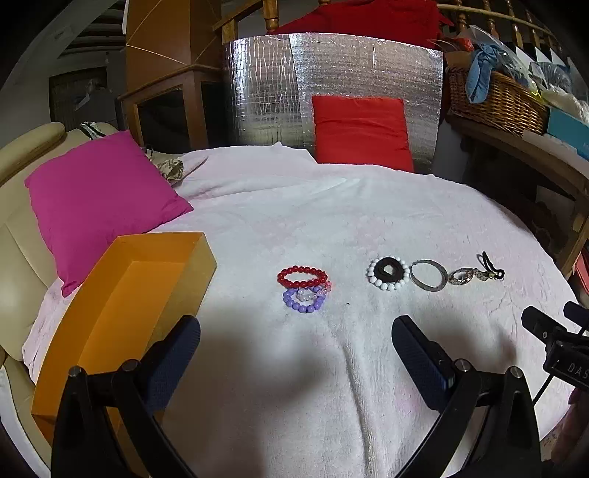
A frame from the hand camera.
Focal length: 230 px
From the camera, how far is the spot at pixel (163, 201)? about 0.473 m
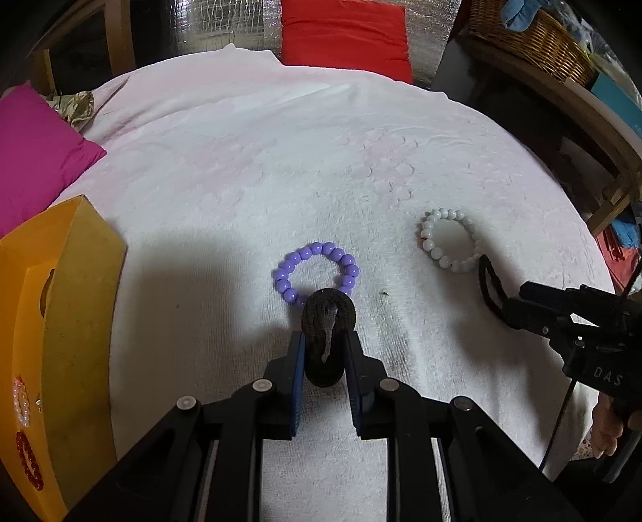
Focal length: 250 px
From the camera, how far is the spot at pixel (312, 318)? about 0.128 m
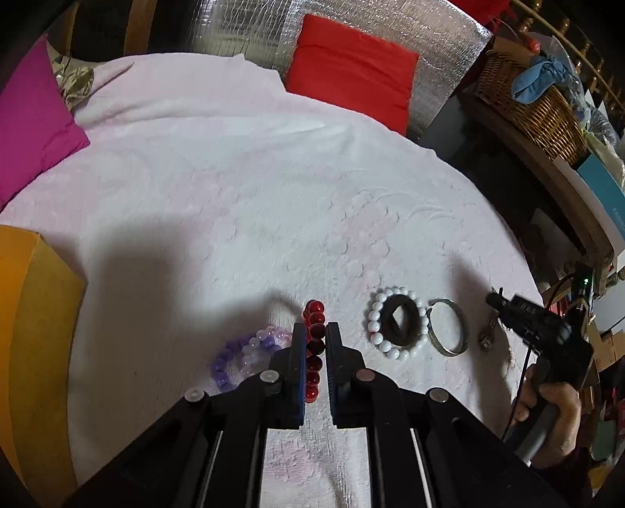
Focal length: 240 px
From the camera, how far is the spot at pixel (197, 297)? about 0.153 m
